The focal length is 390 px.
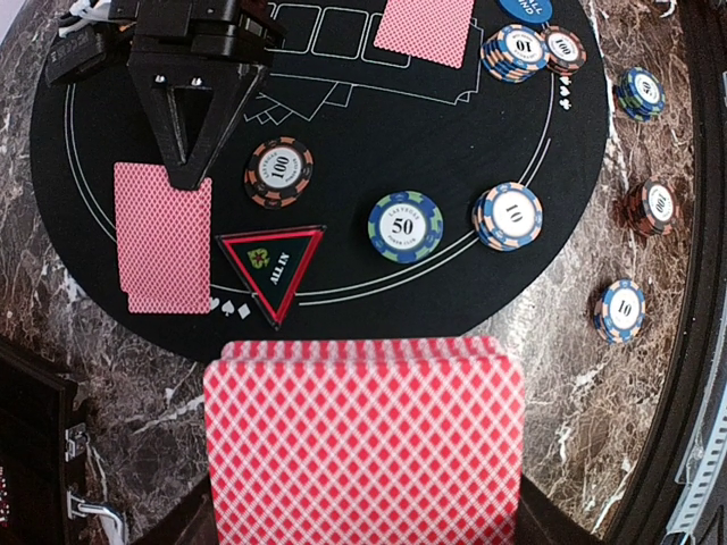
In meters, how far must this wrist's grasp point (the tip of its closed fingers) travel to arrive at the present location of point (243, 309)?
0.162

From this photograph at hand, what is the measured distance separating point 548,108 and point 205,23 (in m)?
0.227

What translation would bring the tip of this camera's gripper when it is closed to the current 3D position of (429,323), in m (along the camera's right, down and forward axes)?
(0.044, -0.024, 0.141)

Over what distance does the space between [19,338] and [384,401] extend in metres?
0.332

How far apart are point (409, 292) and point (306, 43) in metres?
0.187

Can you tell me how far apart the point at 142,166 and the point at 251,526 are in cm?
20.4

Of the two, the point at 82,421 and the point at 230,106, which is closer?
the point at 230,106

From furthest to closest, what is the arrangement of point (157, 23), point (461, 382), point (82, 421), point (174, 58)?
point (82, 421) > point (174, 58) > point (157, 23) > point (461, 382)

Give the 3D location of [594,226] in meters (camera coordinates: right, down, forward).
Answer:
(0.169, -0.033, 0.236)

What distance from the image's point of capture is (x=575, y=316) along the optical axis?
234 mm

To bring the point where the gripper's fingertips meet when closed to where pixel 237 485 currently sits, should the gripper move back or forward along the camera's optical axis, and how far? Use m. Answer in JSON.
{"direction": "back", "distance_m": 0.024}

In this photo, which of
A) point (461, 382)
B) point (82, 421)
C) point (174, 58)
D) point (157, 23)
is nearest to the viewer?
point (461, 382)

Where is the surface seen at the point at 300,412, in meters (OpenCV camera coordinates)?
(-0.010, 0.026, 0.069)

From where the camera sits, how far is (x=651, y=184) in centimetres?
21.3

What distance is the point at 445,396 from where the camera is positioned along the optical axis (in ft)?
0.223

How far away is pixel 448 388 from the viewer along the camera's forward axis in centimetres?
6.8

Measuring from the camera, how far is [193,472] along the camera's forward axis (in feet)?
0.766

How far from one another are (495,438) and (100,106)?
0.330 meters

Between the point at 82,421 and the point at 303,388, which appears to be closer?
the point at 303,388

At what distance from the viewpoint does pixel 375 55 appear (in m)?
0.240

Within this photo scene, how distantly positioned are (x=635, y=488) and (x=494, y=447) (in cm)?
29.7

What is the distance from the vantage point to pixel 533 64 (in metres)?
0.221

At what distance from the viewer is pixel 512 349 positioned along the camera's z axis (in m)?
0.234

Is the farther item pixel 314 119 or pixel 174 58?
pixel 314 119

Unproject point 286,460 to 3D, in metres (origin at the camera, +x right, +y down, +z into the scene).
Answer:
(-0.013, 0.036, 0.068)

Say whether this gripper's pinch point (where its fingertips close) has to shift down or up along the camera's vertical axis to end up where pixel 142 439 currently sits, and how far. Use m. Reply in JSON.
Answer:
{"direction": "down", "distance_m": 0.065}

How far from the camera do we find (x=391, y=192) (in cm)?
23.6
